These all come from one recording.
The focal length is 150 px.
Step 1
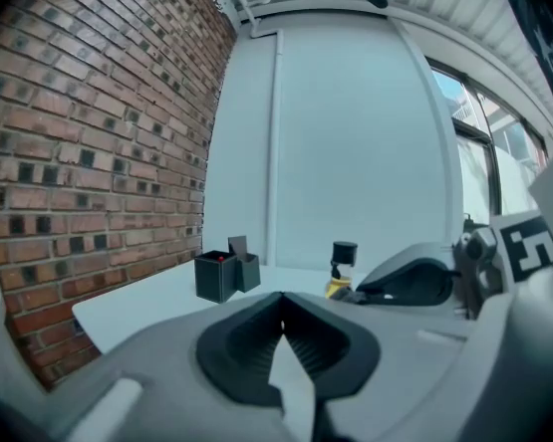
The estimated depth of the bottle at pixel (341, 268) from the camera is 178 mm.
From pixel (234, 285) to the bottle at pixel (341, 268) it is 324 mm.
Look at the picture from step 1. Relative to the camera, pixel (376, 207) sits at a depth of 582 mm.
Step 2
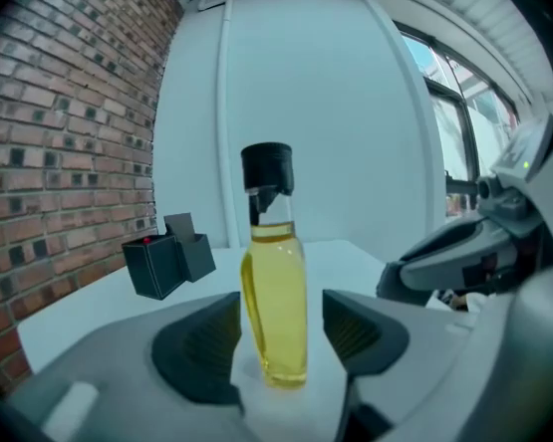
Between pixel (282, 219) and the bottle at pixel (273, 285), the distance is 38 mm.
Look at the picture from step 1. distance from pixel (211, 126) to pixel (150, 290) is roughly 837 mm
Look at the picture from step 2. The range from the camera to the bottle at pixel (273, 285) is 82 mm.
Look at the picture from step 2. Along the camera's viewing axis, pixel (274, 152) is 80 mm out.
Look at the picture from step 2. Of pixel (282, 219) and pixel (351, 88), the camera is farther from pixel (351, 88).
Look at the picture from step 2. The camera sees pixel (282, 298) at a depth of 83 mm.
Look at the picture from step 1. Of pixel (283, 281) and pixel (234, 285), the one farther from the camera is pixel (283, 281).
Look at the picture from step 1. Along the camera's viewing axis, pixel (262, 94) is 669 mm out.
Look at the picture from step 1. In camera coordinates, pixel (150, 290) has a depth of 331 mm.
